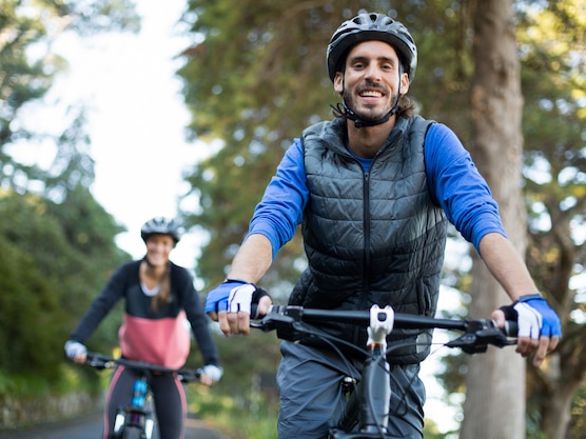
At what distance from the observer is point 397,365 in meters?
3.29

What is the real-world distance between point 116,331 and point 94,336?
379cm

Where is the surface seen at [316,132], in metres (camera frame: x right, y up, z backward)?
(0.11, 0.41, -3.62)

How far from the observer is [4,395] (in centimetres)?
1244

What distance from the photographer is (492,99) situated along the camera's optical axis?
10.1 meters

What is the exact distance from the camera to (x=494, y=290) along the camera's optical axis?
9.67 m

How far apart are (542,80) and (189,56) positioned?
591 centimetres

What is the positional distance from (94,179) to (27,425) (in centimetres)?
1466

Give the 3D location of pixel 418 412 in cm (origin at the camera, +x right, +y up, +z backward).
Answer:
(49, -75, -304)

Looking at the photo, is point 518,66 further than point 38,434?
No

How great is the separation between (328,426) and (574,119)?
456 inches

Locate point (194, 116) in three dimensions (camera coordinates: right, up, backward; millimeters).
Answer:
(-2586, 2711, -20467)

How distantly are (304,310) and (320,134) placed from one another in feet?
3.69

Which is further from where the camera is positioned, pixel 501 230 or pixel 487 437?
pixel 487 437

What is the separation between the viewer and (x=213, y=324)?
27.2 meters

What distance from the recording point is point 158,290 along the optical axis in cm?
633

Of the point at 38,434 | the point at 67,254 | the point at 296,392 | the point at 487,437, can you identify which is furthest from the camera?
the point at 67,254

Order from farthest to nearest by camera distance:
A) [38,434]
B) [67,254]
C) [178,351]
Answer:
[67,254]
[38,434]
[178,351]

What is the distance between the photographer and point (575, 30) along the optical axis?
1106 centimetres

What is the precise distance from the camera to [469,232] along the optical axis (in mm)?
2948

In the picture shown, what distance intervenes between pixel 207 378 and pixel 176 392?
26 centimetres

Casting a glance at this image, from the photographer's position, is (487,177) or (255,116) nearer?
(487,177)

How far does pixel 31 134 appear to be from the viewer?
23.8 m
